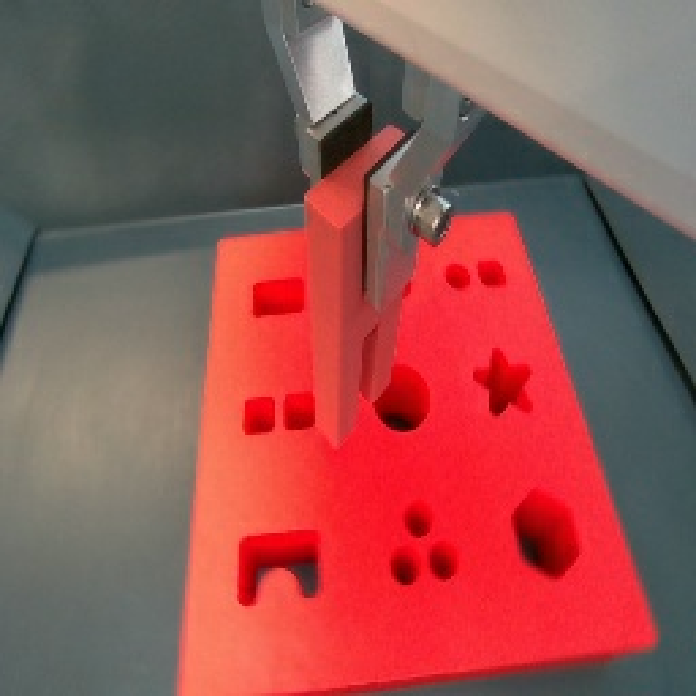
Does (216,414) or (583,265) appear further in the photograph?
(583,265)

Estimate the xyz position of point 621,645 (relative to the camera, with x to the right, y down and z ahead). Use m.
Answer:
(0.134, 0.106, 0.200)

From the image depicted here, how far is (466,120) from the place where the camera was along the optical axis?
0.328ft

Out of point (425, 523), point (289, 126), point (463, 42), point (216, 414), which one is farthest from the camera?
point (289, 126)

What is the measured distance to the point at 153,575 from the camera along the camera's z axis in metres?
0.263

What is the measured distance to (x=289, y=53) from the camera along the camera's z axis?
0.110m

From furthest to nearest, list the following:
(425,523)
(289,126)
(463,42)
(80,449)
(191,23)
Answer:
1. (289,126)
2. (191,23)
3. (80,449)
4. (425,523)
5. (463,42)

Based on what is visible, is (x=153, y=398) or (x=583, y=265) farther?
(x=583, y=265)

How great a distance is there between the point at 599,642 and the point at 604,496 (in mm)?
58

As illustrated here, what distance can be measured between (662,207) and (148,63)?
0.370 meters

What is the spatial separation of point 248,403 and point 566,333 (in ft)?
0.835

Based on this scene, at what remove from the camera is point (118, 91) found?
1.117 ft

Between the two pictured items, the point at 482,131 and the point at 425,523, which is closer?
the point at 425,523

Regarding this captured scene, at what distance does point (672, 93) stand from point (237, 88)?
348mm

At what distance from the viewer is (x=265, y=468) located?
0.788 feet

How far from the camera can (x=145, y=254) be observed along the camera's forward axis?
0.383 meters

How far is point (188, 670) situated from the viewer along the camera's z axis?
197 mm

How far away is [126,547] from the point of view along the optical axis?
0.887 feet

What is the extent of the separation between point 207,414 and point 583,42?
0.235 meters

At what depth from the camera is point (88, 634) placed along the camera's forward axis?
0.249m

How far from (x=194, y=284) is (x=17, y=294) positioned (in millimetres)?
153

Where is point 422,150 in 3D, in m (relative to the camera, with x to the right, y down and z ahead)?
(0.021, -0.037, 0.106)

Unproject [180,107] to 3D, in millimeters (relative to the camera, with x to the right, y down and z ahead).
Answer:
(-133, -151, 353)
